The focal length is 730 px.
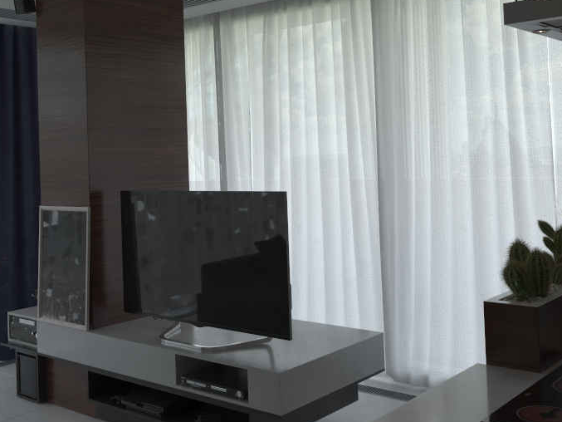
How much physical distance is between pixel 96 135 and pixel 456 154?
2.12 meters

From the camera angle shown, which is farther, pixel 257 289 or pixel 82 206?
pixel 82 206

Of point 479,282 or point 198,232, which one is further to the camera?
point 479,282

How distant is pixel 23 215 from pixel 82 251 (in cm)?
171

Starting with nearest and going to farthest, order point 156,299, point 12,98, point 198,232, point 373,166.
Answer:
1. point 198,232
2. point 156,299
3. point 373,166
4. point 12,98

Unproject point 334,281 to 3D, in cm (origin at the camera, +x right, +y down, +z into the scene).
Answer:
(36, 47, 502)

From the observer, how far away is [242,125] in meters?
5.46

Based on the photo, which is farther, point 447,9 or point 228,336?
point 447,9

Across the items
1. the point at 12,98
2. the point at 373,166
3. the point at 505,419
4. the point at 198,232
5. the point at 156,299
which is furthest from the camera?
the point at 12,98

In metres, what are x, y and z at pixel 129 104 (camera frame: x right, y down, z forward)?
(-0.92, -0.65, 4.41)

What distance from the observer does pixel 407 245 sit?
15.1 feet

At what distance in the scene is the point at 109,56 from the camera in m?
4.28

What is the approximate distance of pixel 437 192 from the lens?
442 centimetres

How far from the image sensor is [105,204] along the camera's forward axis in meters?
4.30

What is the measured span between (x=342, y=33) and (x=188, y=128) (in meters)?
1.62

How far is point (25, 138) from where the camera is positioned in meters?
5.68

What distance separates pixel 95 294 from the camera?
14.0ft

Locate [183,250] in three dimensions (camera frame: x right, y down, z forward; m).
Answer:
(-0.53, 0.21, 3.96)

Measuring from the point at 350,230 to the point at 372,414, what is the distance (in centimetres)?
122

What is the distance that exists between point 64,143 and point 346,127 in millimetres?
1793

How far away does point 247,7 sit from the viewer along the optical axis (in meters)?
5.32

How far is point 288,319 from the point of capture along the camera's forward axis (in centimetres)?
353

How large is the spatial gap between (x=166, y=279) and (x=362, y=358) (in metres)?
1.13
